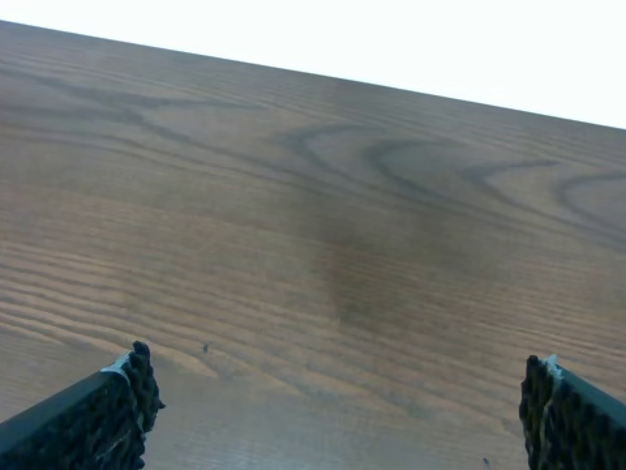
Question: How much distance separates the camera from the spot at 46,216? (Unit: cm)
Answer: That's 42.9 cm.

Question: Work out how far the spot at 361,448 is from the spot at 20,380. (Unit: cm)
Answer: Around 28.6 cm.

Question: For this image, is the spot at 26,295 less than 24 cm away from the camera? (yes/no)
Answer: No

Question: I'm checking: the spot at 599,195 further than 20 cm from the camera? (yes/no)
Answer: Yes

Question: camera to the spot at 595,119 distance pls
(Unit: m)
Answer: Approximately 0.461 m.

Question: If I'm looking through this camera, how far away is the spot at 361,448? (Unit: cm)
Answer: 33.5 cm.

